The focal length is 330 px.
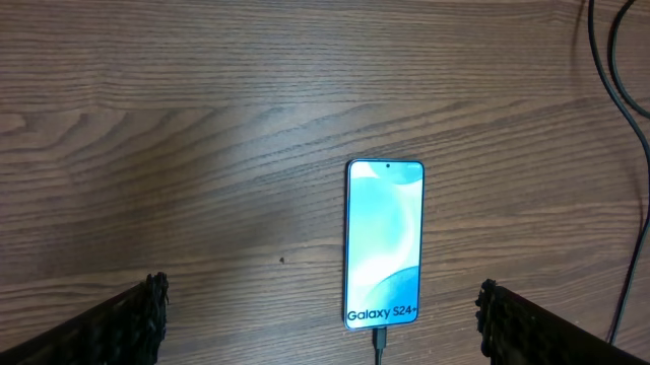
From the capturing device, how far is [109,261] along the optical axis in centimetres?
25.6

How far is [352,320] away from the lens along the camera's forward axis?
0.304 metres

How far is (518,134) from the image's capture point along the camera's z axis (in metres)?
0.345

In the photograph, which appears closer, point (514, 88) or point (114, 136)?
point (114, 136)

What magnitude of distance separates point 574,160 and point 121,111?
0.452m

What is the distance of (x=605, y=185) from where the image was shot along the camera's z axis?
0.382m

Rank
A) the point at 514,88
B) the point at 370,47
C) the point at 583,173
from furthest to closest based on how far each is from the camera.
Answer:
1. the point at 583,173
2. the point at 514,88
3. the point at 370,47

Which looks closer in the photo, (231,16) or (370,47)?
(231,16)

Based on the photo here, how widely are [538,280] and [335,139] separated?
28.3cm

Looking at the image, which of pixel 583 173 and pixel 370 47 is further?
pixel 583 173

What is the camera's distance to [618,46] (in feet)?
1.216

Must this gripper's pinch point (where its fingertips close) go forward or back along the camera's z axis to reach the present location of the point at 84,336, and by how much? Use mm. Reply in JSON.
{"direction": "back", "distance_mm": 29}

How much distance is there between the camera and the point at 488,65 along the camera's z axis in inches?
12.99

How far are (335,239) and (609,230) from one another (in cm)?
34.0

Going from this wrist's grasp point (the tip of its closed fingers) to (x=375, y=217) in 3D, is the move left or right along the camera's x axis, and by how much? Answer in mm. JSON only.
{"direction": "right", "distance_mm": 46}

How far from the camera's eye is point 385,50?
11.87 inches

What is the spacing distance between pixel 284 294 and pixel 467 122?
0.242 m

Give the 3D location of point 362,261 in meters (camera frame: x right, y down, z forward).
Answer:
(0.033, 0.071, 0.303)

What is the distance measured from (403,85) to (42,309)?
348 mm

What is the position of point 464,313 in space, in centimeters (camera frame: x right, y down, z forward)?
(14.6, 13.8, 34.5)

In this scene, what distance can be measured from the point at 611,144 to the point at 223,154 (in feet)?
1.413

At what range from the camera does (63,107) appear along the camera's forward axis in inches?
9.52

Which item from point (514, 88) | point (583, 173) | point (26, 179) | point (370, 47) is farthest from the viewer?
point (583, 173)

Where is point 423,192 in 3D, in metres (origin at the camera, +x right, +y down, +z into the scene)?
(0.092, 0.008, 0.312)

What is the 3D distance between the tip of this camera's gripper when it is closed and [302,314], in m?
0.223

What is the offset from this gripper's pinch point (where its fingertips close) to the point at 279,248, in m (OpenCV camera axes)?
(-0.039, 0.024, 0.195)

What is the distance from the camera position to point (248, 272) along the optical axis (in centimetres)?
28.5
